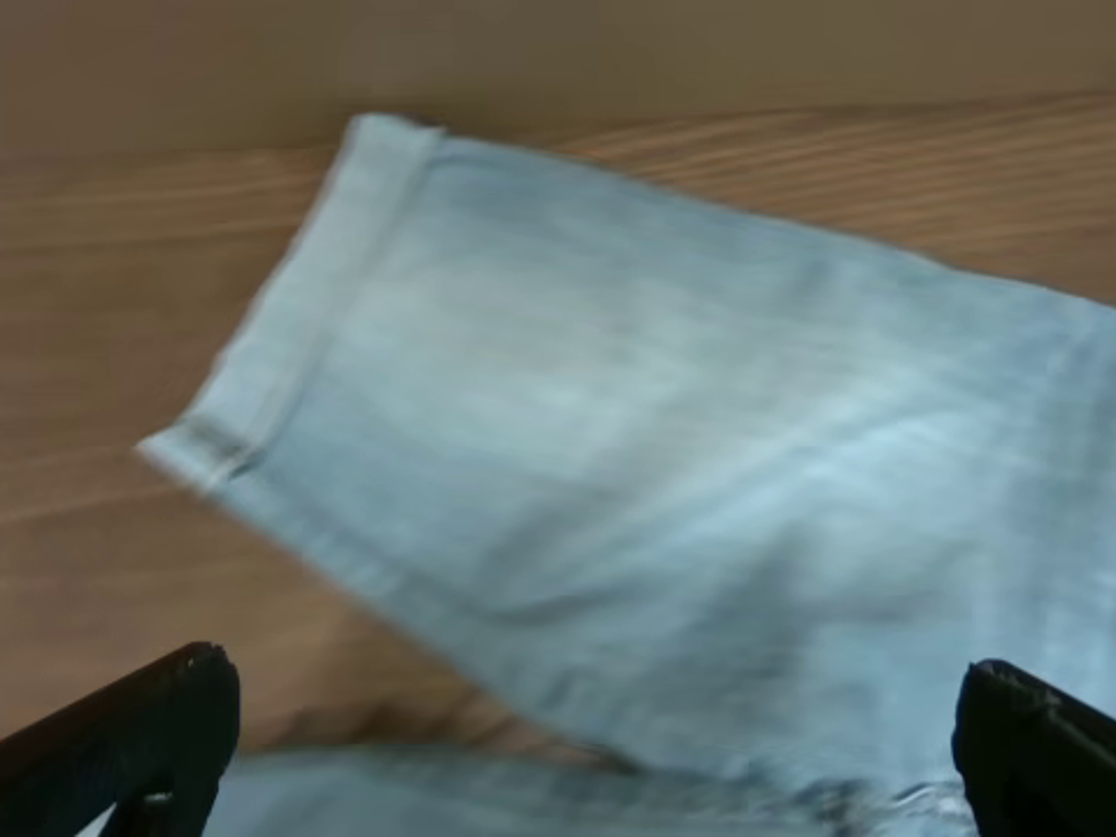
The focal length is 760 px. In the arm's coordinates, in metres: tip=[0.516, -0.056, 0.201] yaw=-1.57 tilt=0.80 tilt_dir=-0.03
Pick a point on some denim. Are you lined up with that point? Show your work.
Denim: pixel (731, 466)
Spot straight below the gripper: (579, 688)
Gap right in the image ≈ 0.062 m
Gap up in the image ≈ 0.090 m
Image right, in the arm's axes = (cos(yaw), sin(yaw)) = (cos(-1.57), sin(-1.57)) = (0.001, -1.000)
Image up, in the arm's axes = (-sin(yaw), cos(yaw)) = (1.000, 0.001)
Move = gap right × image right + gap up × image up = 0.062 × (0.001, -1.000) + 0.090 × (1.000, 0.001) = (0.090, -0.062) m
Goal = tip + move = (0.516, -0.056) + (0.090, -0.062) = (0.606, -0.118) m
Distance to move = √(0.090² + (-0.062)²) = 0.109 m
Lined up (within 0.02 m)? 0.109 ≥ 0.02, so no
